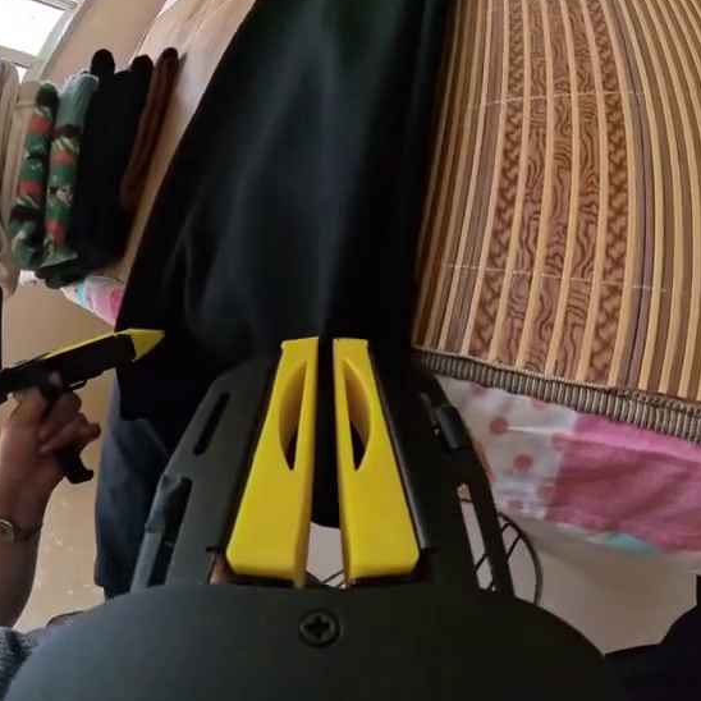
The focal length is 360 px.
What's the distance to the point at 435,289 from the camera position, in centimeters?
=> 17.7
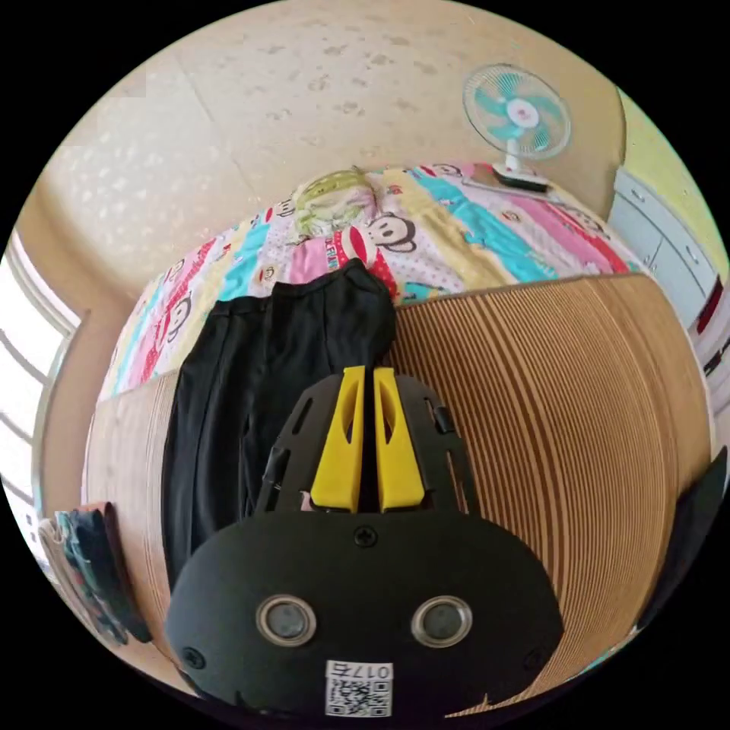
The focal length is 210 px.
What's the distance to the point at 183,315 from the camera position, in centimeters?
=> 51.5
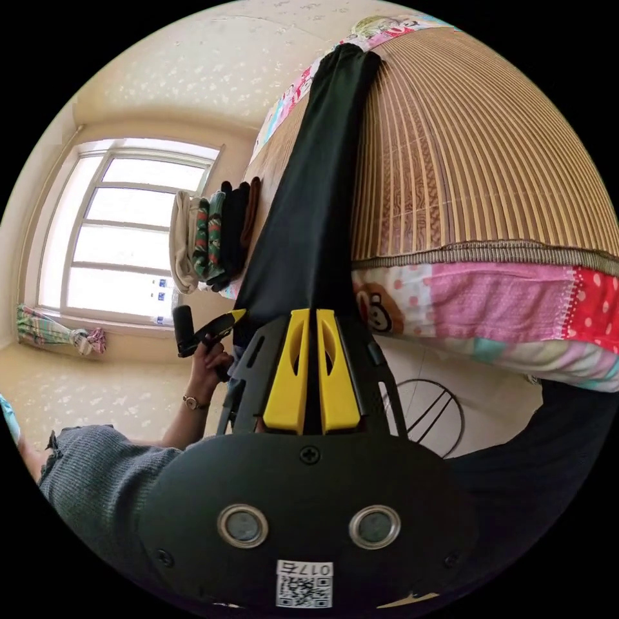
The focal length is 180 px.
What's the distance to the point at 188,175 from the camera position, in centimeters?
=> 127.4
